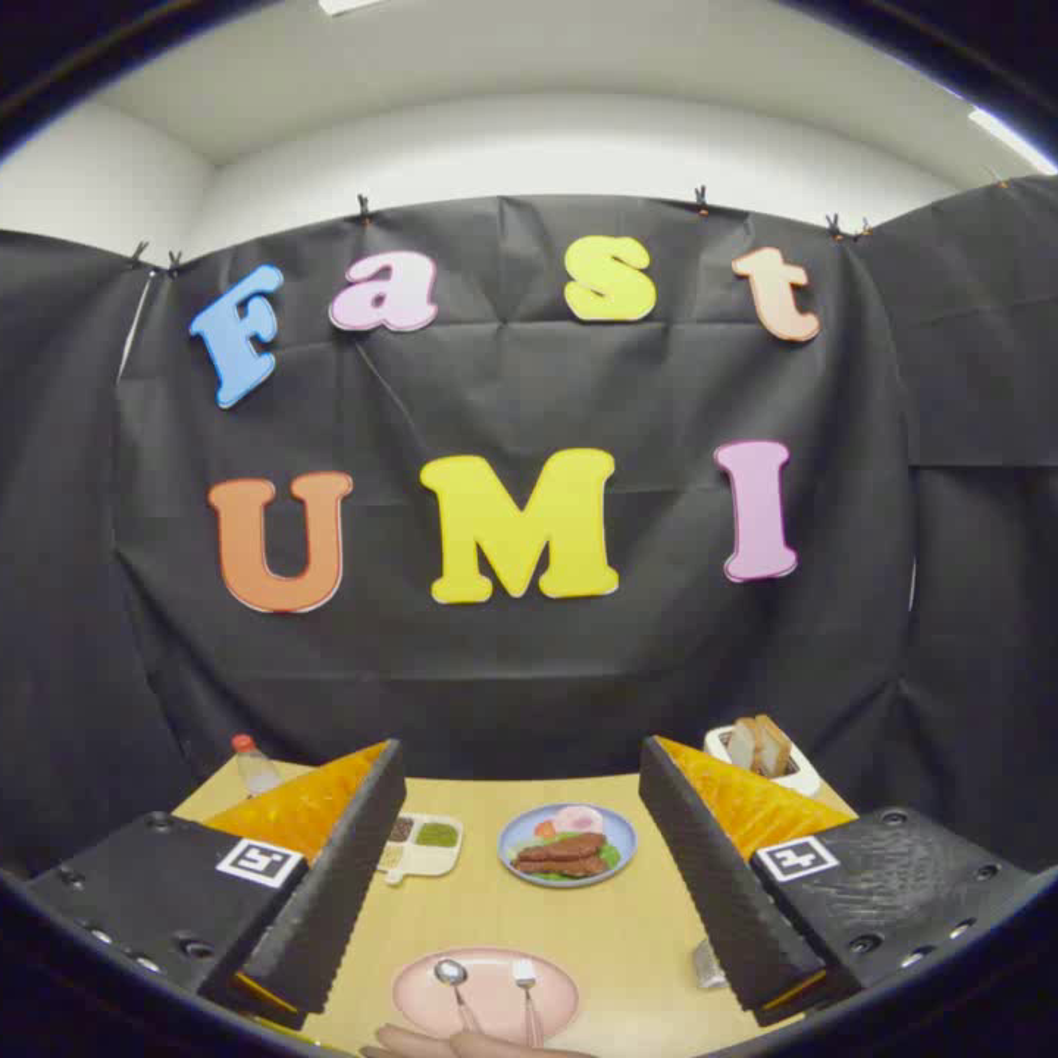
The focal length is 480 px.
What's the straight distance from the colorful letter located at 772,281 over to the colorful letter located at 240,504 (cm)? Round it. approximately 125 centimetres
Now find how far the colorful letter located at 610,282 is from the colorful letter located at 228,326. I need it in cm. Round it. approximately 82 centimetres
